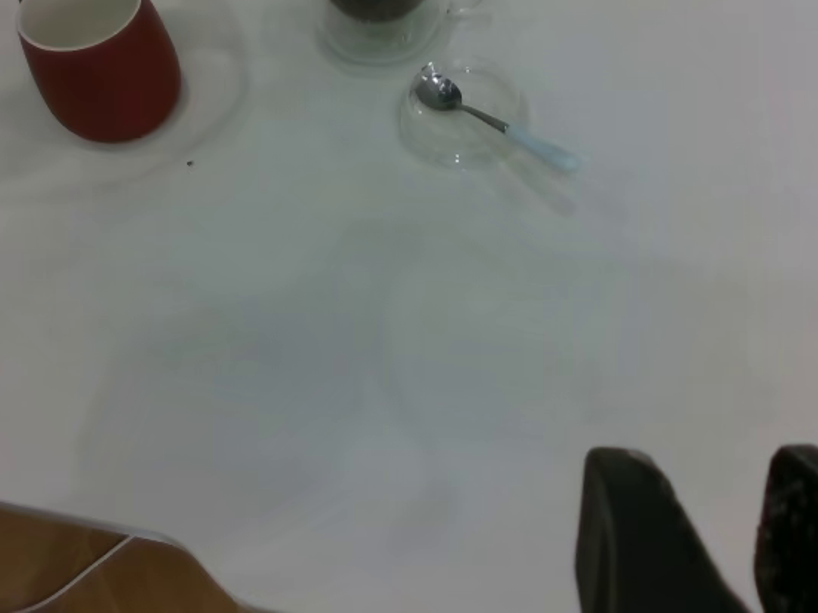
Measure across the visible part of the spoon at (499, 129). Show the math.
Actual span ≈ 11.9 cm
Opposite edges: (417, 77), (566, 172)
Apparent span = √((566 - 417)² + (172 - 77)²) = 177 px
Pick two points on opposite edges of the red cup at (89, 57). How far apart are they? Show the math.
Actual span ≈ 8.8 cm
Opposite edges: (32, 77), (166, 32)
Apparent span = √((166 - 32)² + (77 - 32)²) = 141 px
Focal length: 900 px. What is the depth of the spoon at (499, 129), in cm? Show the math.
Depth = focal length × actual span / apparent span = 900 × 11.9 / 177 = 60.5 cm
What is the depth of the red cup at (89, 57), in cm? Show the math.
Depth = focal length × actual span / apparent span = 900 × 8.8 / 141 = 56.2 cm
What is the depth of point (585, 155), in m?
0.568
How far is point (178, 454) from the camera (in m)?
0.487
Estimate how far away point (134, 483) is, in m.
0.481
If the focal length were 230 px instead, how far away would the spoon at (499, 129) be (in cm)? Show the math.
Depth = focal length × actual span / apparent span = 230 × 11.9 / 177 = 15.5 cm
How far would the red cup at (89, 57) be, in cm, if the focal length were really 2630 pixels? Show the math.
Depth = focal length × actual span / apparent span = 2630 × 8.8 / 141 = 164.1 cm
